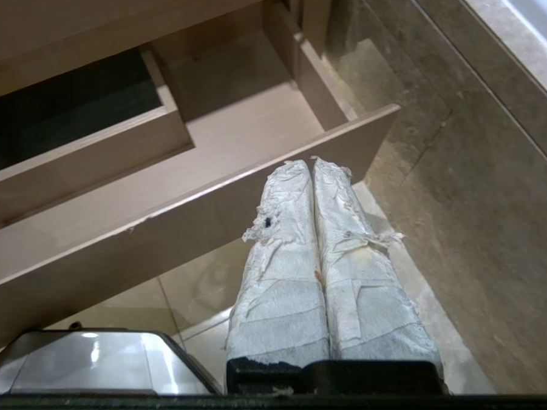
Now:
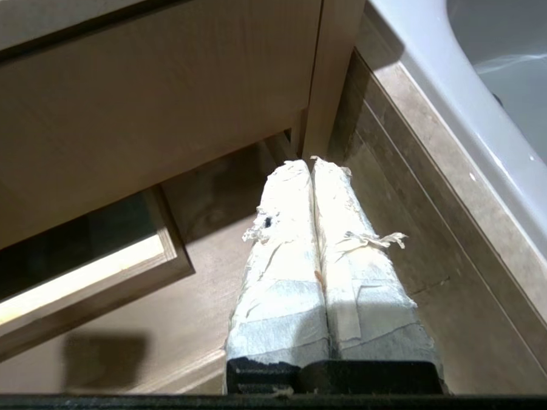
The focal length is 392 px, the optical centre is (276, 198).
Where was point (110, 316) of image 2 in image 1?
[111, 187]
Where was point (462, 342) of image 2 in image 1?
[464, 182]
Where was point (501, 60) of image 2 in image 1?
out of view
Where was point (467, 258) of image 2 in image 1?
[461, 55]
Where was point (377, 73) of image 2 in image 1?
out of view
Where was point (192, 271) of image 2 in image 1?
[192, 146]
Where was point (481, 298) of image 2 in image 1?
[477, 99]
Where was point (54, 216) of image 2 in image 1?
[56, 41]
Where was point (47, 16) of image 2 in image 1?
out of view
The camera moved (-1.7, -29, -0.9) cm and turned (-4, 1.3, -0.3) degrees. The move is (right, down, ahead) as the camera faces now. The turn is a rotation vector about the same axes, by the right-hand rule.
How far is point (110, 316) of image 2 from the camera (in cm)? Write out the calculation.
In image 1: (111, 187)
Lens distortion: small
With the camera's turn undone = (111, 187) rotated by (4, -1.3, 0.3) degrees = (100, 158)
Disparity in y = 158 - 316 = -158 px
Pixels from centre = 158 - 198 = -40 px
Depth = (focal length * move down - pixels from centre * move ahead) / disparity = (392 * (-29) - (-40) * (-0.9)) / (-158) = (-11368 - 36) / (-158) = -11404 / (-158) = 72.2 cm
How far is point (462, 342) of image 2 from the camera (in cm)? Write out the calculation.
In image 1: (464, 182)
Lens distortion: small
With the camera's turn undone = (464, 182) rotated by (4, -1.3, 0.3) degrees = (454, 156)
Disparity in y = 156 - 342 = -186 px
Pixels from centre = 156 - 198 = -42 px
Depth = (focal length * move down - pixels from centre * move ahead) / disparity = (392 * (-29) - (-42) * (-0.9)) / (-186) = (-11368 - 37.8) / (-186) = -11405.8 / (-186) = 61.3 cm
